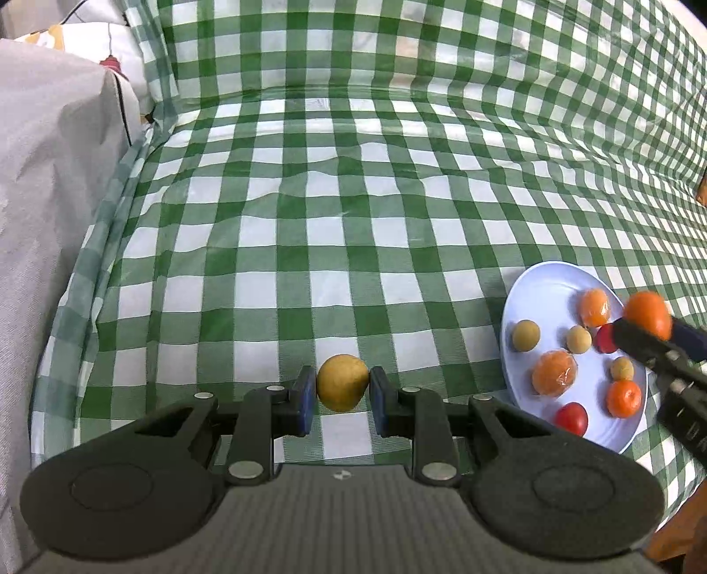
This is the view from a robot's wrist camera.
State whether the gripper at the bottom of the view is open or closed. Partly open, around a small round fruit.
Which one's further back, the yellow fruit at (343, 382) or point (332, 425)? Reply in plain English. I think point (332, 425).
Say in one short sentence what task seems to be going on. Small round fruits seem to be getting picked up and gathered on a plate.
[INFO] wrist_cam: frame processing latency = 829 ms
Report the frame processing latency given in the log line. The frame processing latency is 829 ms.
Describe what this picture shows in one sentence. A black gripper with blue-purple fingertips has a small round yellowish-brown fruit between its fingers above a green and white checked cloth, with a pale plate of small round fruits and another dark robotic arm on the right.
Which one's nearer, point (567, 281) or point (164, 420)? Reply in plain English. Point (164, 420) is nearer the lens.
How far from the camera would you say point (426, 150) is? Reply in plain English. Estimated at 37.5 centimetres.
